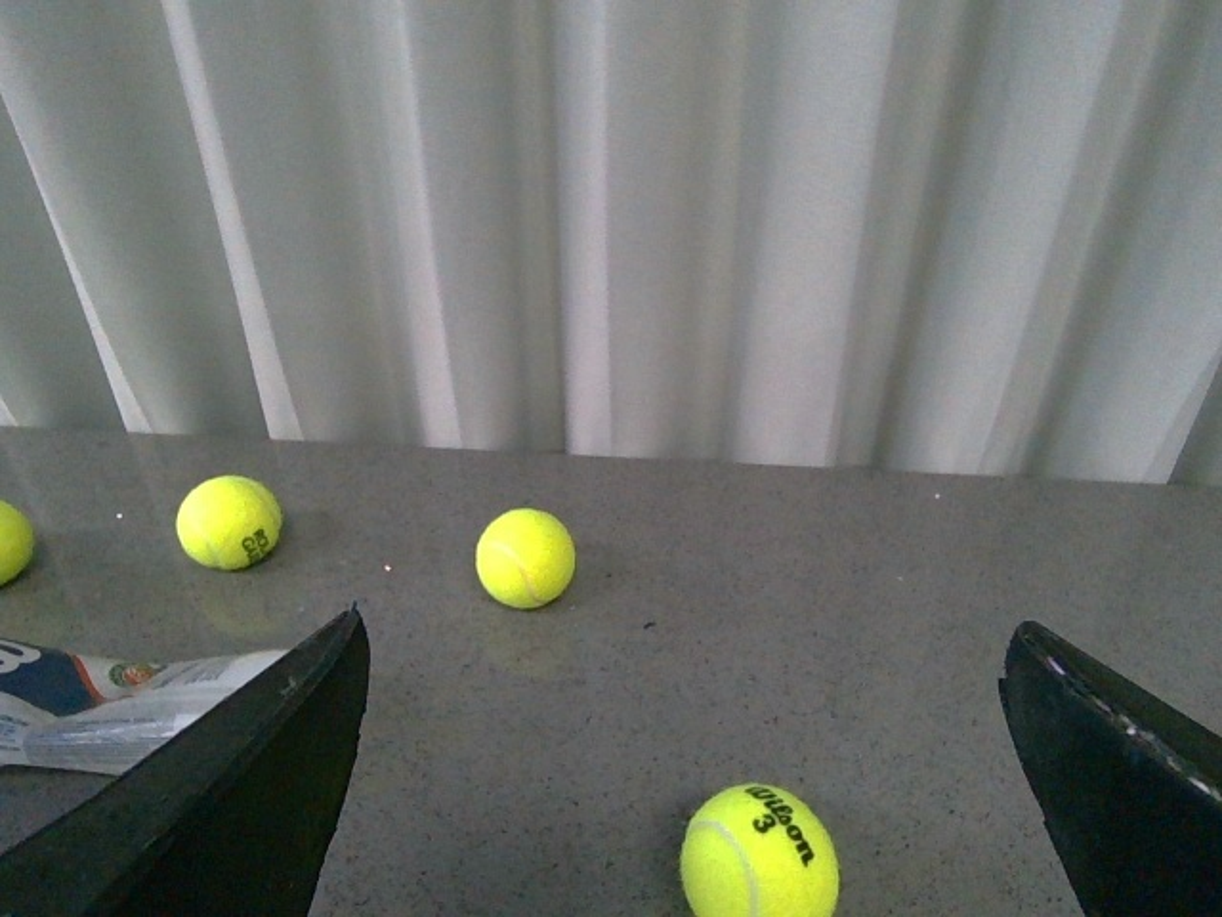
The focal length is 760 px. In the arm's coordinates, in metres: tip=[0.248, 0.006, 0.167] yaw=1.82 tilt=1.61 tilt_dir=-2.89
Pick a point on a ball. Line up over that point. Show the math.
Ball: pixel (757, 858)
Spot straight below the gripper: below the image
Error right in the image: about 0.044 m
Error up in the image: about 0.115 m
Image right, in the arm's axes = (cos(yaw), sin(yaw)) = (cos(1.82), sin(1.82)) = (-0.247, 0.969)
Image up, in the arm's axes = (-sin(yaw), cos(yaw)) = (-0.969, -0.247)
Move = error right * image right + error up * image up = 0.044 * (-0.247, 0.969) + 0.115 * (-0.969, -0.247) = (-0.122, 0.014) m
Target = tip + move = (0.248, 0.006) + (-0.122, 0.014) = (0.126, 0.020) m
Length of the move = sqrt((-0.122)^2 + 0.014^2) = 0.123 m
Lined up before the move (within 0.02 m)? 0.123 >= 0.02, so no
